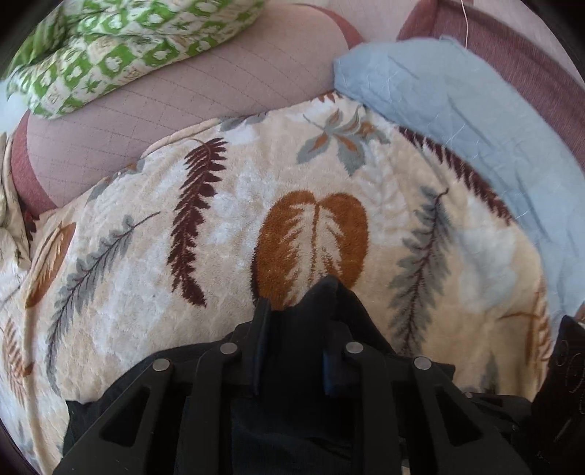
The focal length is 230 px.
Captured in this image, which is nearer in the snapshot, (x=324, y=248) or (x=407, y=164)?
(x=324, y=248)

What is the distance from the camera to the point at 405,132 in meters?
0.264

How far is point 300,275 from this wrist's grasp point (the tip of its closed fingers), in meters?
0.060

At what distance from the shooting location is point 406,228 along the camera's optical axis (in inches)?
8.42

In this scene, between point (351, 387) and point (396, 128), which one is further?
point (396, 128)

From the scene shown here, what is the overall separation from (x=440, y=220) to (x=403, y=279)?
0.096 meters

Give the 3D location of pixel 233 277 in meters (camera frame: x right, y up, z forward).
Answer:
(-0.048, -0.027, 0.184)

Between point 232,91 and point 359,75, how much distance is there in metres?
0.216

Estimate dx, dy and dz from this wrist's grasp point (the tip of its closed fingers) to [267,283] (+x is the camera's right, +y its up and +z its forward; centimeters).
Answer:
(-2.0, 0.4, 5.3)

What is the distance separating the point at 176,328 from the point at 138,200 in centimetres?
17.3

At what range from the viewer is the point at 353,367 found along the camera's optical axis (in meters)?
0.069

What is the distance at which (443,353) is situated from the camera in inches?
5.99

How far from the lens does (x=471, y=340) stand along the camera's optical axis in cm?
15.3

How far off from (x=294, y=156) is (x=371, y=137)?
0.364ft

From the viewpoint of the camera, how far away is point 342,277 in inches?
7.48

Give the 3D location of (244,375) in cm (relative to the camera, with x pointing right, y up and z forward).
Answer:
(-1.6, -4.3, 6.5)

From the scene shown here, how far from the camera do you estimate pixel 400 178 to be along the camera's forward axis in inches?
9.47

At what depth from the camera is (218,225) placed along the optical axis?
0.209 metres

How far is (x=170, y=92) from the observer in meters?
0.242

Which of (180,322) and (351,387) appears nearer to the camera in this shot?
(351,387)

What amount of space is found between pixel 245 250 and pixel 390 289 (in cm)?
13.5

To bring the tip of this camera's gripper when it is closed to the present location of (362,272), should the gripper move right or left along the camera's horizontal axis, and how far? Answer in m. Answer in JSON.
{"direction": "right", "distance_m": 0.064}

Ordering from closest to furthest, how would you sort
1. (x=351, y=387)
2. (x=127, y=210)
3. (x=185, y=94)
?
(x=351, y=387) < (x=127, y=210) < (x=185, y=94)

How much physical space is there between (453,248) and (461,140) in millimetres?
146

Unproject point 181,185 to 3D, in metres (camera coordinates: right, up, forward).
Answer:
(-0.130, 0.072, 0.238)

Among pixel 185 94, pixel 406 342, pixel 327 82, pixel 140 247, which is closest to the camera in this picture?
pixel 406 342

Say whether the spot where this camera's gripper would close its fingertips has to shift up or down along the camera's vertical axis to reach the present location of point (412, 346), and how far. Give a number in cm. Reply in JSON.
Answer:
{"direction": "down", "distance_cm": 5.2}
